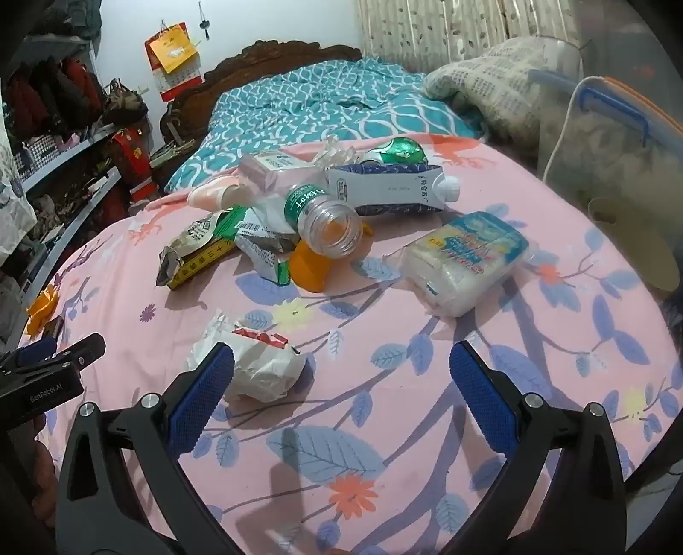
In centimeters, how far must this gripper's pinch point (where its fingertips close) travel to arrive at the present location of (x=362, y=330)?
5.9

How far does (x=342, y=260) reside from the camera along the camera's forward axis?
241mm

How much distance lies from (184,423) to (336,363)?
0.389 feet

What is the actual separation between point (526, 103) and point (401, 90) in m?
0.613

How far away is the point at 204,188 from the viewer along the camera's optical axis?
1.113ft

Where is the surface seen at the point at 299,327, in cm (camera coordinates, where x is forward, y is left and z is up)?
(19.6, 3.2, -4.0)

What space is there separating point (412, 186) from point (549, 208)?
0.667ft

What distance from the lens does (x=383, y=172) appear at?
0.759ft

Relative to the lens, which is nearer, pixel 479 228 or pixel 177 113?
pixel 479 228

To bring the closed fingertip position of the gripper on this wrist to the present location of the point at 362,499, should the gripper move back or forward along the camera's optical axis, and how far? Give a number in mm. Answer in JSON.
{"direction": "back", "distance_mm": 24}

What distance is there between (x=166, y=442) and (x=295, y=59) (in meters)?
2.386

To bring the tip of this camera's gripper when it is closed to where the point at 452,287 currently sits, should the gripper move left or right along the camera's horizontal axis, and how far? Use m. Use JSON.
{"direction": "right", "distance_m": 0.068}

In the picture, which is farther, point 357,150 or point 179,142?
point 179,142

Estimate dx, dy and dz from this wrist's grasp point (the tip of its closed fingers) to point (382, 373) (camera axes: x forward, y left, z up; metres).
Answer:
(0.032, -0.025, -0.027)

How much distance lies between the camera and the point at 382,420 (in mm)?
139

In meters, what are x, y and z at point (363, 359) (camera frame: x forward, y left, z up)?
(0.170, -0.014, -0.056)

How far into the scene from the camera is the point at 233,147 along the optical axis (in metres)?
0.746

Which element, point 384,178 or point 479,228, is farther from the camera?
point 384,178

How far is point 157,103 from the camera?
1423 millimetres

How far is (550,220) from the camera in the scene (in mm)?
239

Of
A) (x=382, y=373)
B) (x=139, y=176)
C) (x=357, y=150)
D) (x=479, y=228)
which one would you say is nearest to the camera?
(x=382, y=373)

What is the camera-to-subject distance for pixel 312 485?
115 mm

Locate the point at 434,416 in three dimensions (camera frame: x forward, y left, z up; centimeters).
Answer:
(13.4, -5.5, -8.4)

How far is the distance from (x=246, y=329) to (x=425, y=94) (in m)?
0.917

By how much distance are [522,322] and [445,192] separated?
14.5cm

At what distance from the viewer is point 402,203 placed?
241 millimetres

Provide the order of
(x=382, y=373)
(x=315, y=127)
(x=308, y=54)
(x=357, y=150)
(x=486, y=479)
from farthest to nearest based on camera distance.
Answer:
(x=308, y=54), (x=315, y=127), (x=357, y=150), (x=382, y=373), (x=486, y=479)
